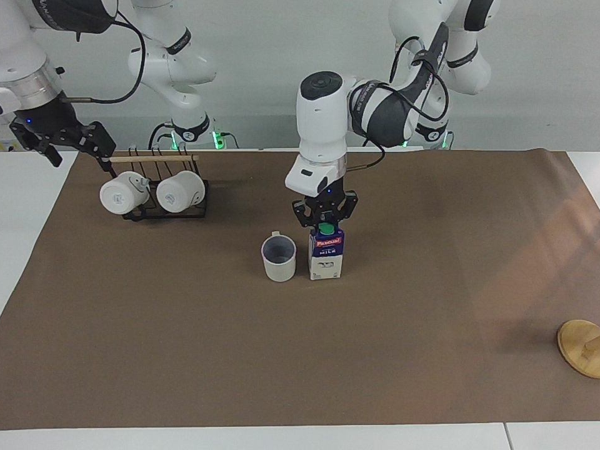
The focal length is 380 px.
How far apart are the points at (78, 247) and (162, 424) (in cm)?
52.5
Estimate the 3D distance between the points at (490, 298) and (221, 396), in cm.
67.5
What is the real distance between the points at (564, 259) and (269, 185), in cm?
84.5
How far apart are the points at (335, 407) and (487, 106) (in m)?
1.68
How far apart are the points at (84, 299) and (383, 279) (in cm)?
73.8
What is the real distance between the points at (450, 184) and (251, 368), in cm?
77.9
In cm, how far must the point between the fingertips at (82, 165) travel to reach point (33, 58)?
23.3
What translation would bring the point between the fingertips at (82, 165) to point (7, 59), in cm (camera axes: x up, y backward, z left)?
9.8, 22.4, -4.1
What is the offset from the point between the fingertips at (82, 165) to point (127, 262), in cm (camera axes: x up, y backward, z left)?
-20.6, -29.3, 6.1
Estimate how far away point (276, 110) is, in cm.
186.1
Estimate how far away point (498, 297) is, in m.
0.96
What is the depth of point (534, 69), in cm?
174.5
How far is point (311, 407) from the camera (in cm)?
80.0
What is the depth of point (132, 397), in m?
0.81
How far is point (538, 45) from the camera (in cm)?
165.1
